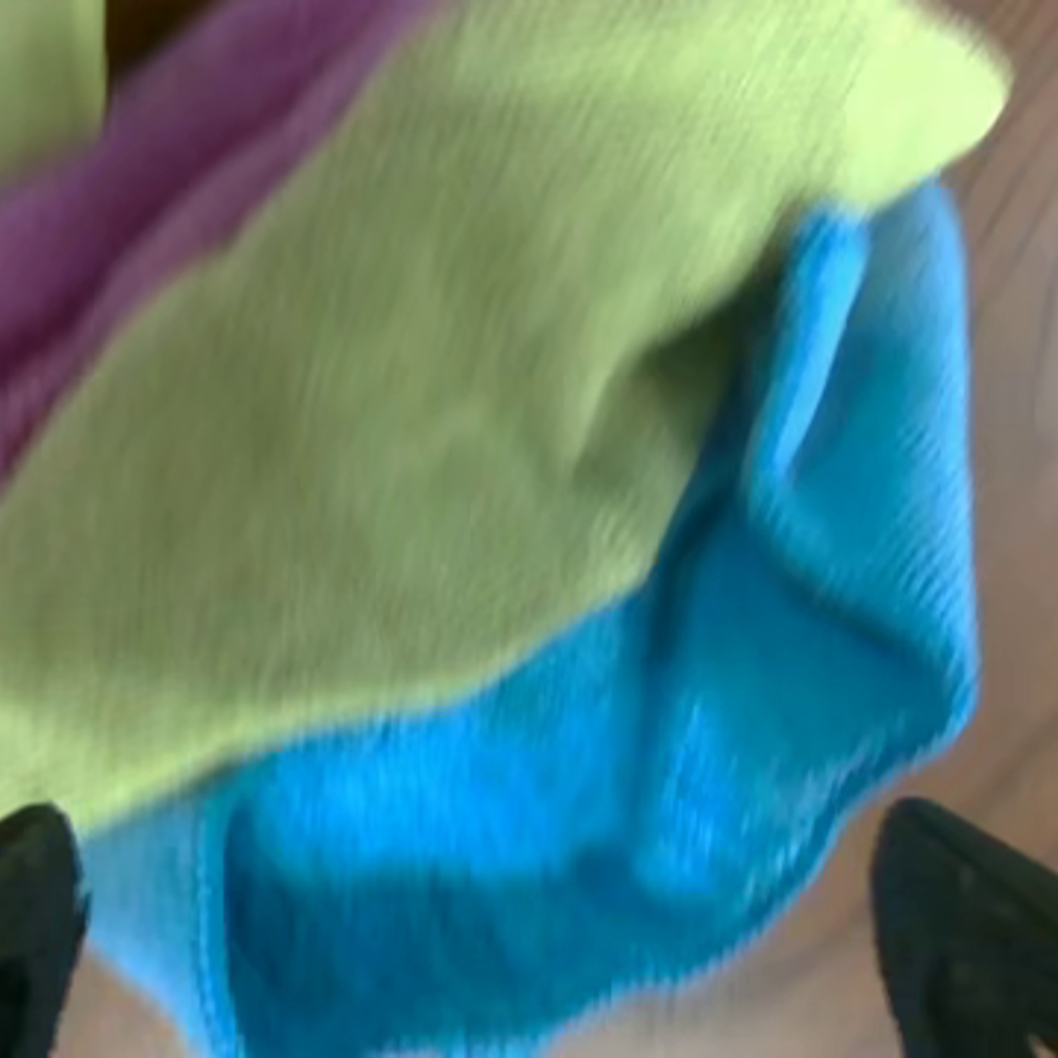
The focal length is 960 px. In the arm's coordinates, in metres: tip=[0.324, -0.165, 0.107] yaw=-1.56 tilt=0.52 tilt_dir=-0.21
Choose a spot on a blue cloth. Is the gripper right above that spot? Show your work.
Blue cloth: pixel (480, 865)
Where the gripper would land: (418, 772)
Error right in the image: about 0.011 m
Error up in the image: about -0.016 m
Image right, in the arm's axes = (cos(yaw), sin(yaw)) = (cos(-1.56), sin(-1.56)) = (0.011, -1.000)
Image up, in the arm's axes = (-sin(yaw), cos(yaw)) = (1.000, 0.011)
Move = error right * image right + error up * image up = 0.011 * (0.011, -1.000) + (-0.016) * (1.000, 0.011) = (-0.016, -0.011) m
New position = tip + move = (0.324, -0.165) + (-0.016, -0.011) = (0.308, -0.176) m
Length of the move = sqrt((-0.016)^2 + (-0.011)^2) = 0.019 m
Lined up (within 0.02 m)? 0.019 < 0.02, so yes
